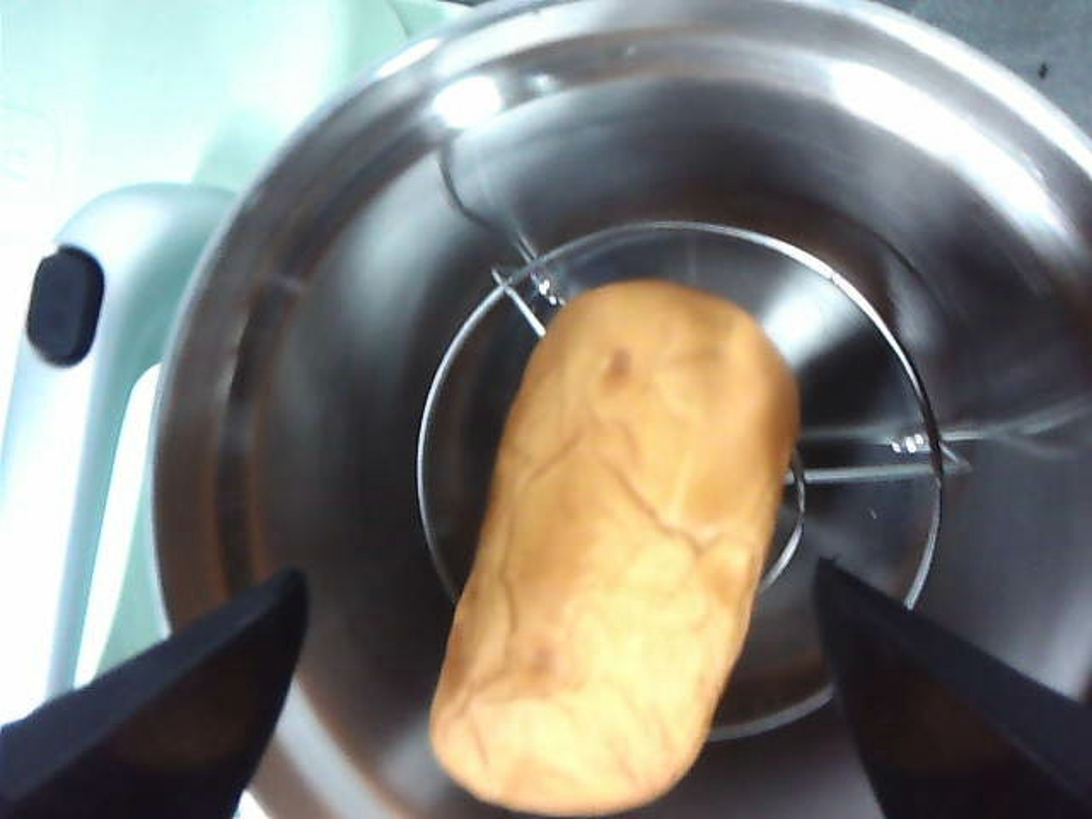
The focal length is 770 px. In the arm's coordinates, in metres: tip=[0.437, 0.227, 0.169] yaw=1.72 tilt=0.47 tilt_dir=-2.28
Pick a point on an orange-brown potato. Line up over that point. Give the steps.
Orange-brown potato: pixel (618, 540)
Where the gripper would land: (566, 591)
Error right in the picture: about 0.011 m
Error up in the picture: about 0.011 m
Picture right, in the arm's axes = (cos(yaw), sin(yaw)) = (cos(1.72), sin(1.72)) = (-0.149, 0.989)
Picture up, in the arm's axes = (-sin(yaw), cos(yaw)) = (-0.989, -0.149)
Move = error right * picture right + error up * picture up = 0.011 * (-0.149, 0.989) + 0.011 * (-0.989, -0.149) = (-0.013, 0.009) m
Target = tip + move = (0.437, 0.227) + (-0.013, 0.009) = (0.424, 0.236) m
Distance to move = sqrt((-0.013)^2 + 0.009^2) = 0.016 m
Lined up before the move (within 0.02 m)? 0.016 < 0.02, so yes
